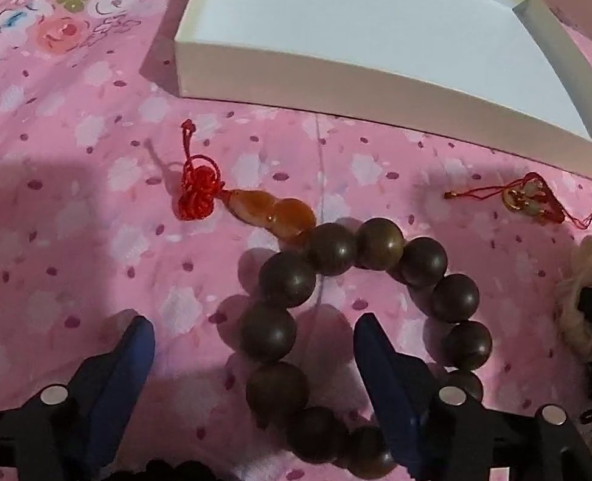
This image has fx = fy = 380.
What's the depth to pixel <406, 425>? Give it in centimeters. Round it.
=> About 7cm
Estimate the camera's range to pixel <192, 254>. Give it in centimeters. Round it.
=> About 13cm
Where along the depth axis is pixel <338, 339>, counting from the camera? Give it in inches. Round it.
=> About 5in
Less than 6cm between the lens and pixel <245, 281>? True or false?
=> False
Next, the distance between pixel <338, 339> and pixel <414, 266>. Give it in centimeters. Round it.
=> About 4cm
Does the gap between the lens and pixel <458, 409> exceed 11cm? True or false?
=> False
